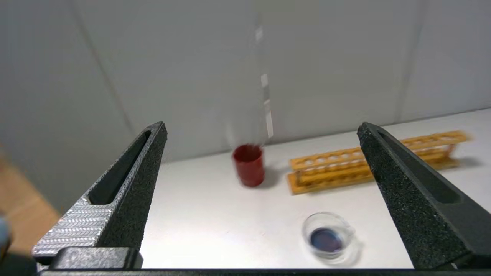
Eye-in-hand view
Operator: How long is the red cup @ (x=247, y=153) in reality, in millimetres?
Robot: I'd guess 113 mm.
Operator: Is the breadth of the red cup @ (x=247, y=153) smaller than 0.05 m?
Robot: No.
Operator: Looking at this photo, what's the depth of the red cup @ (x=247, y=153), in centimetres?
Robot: Maybe 66.9 cm.
